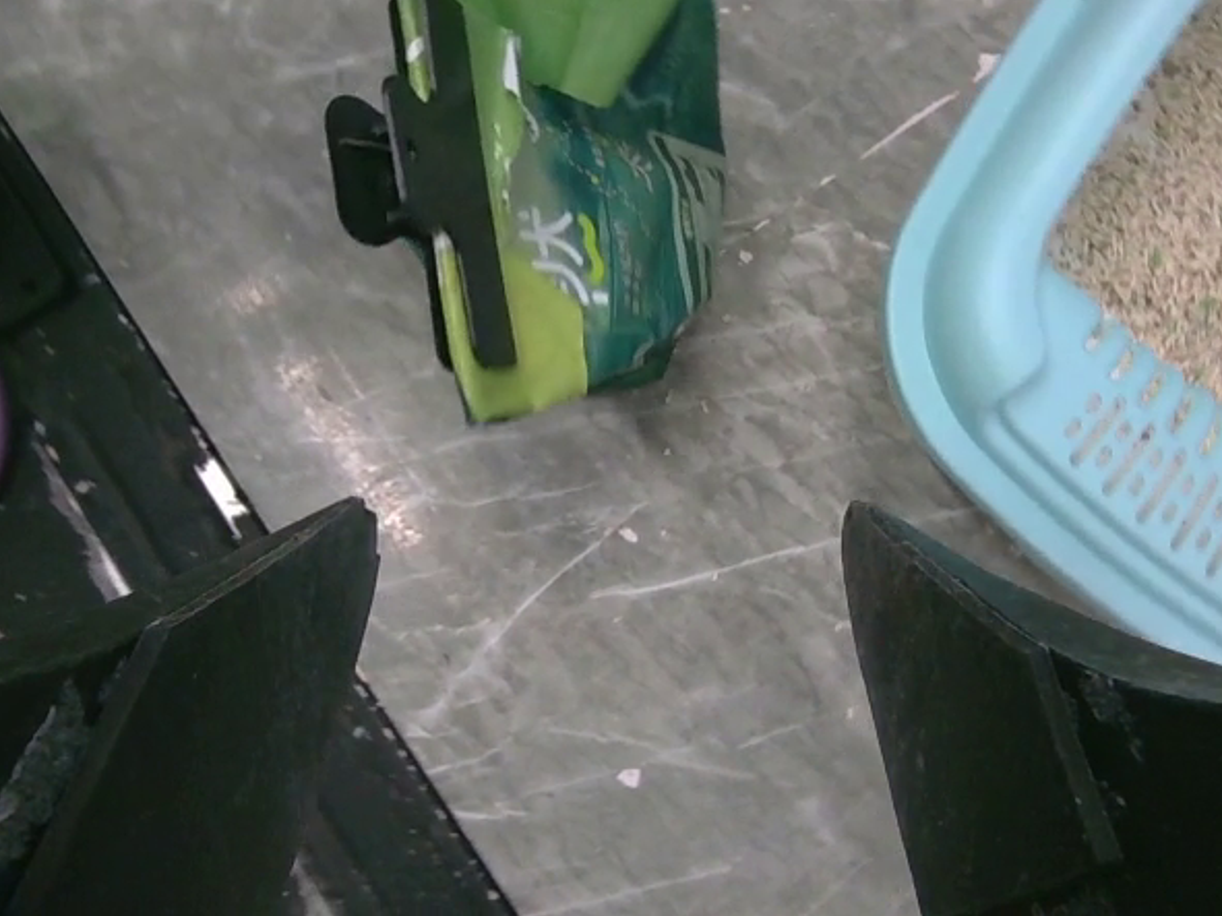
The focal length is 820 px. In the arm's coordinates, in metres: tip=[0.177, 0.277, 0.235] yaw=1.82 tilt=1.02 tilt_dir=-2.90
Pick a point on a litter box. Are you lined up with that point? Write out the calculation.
Litter box: at (1138, 489)
Where the gripper would land if lowered vertically: (626, 530)
Offset right in the picture: about 0.174 m
Offset up in the picture: about 0.012 m
Picture right, in the arm's axes = (cos(yaw), sin(yaw)) = (cos(1.82), sin(1.82)) = (-0.247, 0.969)
Picture up, in the arm's axes = (-sin(yaw), cos(yaw)) = (-0.969, -0.247)
Move = offset right * picture right + offset up * picture up = 0.174 * (-0.247, 0.969) + 0.012 * (-0.969, -0.247) = (-0.055, 0.166) m
New position = tip + move = (0.177, 0.277) + (-0.055, 0.166) = (0.122, 0.443) m
Length of the move = sqrt((-0.055)^2 + 0.166^2) = 0.175 m
Lined up (within 0.02 m)? 0.175 >= 0.02, so no
